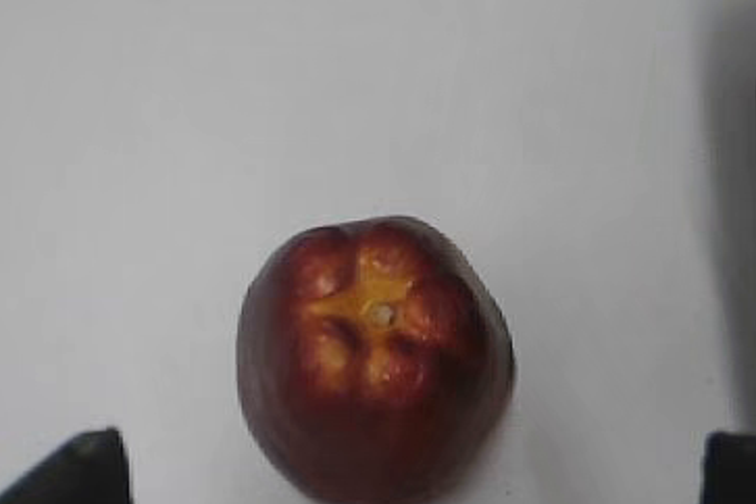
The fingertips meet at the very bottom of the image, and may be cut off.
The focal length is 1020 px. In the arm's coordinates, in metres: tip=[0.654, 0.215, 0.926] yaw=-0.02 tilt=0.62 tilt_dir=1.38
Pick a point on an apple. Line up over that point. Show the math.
Apple: at (373, 367)
Where the gripper would land: (323, 489)
Offset right in the picture ≈ 0.006 m
Offset up in the picture ≈ 0.027 m
Picture right, in the arm's axes = (cos(yaw), sin(yaw)) = (cos(-0.02), sin(-0.02)) = (1.000, -0.020)
Picture up, in the arm's axes = (-sin(yaw), cos(yaw)) = (0.020, 1.000)
Move = offset right · picture right + offset up · picture up = 0.006 · (1.000, -0.020) + 0.027 · (0.020, 1.000) = (0.007, 0.027) m
Goal = tip + move = (0.654, 0.215) + (0.007, 0.027) = (0.661, 0.242) m
Length of the move = √(0.007² + 0.027²) = 0.028 m
Lined up already (within 0.02 m)? 0.028 ≥ 0.02, so no
